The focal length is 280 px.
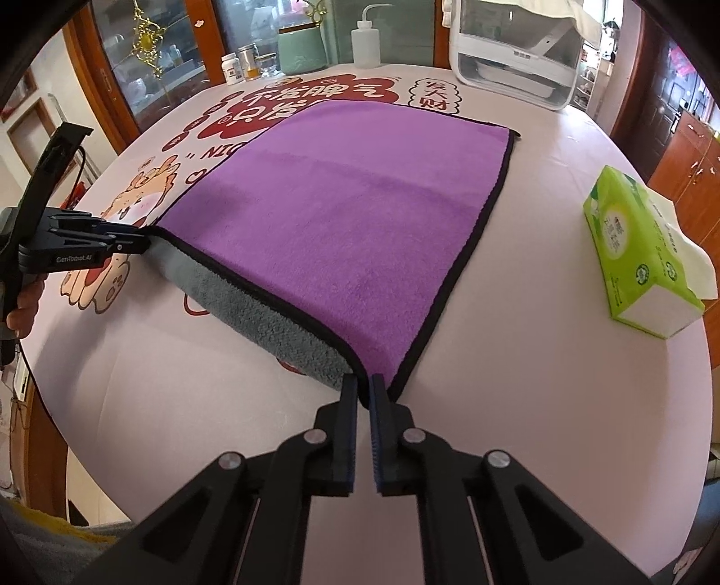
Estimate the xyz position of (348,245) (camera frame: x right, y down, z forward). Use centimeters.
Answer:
(-0.8, -4.5, 18.7)

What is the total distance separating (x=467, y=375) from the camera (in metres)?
0.144

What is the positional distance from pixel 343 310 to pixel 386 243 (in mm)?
58

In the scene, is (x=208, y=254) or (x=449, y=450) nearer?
(x=449, y=450)

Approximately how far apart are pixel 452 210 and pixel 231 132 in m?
0.348

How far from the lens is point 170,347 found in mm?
164

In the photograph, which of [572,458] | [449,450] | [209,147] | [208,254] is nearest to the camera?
[449,450]

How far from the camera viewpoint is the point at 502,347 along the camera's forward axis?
0.491ft

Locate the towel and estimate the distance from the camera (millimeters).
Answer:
(360,216), 199 millimeters

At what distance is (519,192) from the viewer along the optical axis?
8.34 inches

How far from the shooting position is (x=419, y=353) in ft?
0.491

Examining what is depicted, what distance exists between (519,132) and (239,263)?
1.261 ft

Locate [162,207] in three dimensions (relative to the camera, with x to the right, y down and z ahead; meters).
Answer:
(-0.234, -0.120, 0.246)

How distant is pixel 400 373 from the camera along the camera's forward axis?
14.5 cm

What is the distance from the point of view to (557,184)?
21.9cm

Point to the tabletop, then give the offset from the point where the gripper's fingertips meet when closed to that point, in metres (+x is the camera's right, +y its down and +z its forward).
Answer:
(563, 360), offset (0.130, -0.003, 0.012)

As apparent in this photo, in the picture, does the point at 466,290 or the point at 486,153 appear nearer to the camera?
the point at 466,290

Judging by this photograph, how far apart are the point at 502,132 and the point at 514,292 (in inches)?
9.25

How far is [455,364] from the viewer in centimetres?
14.8
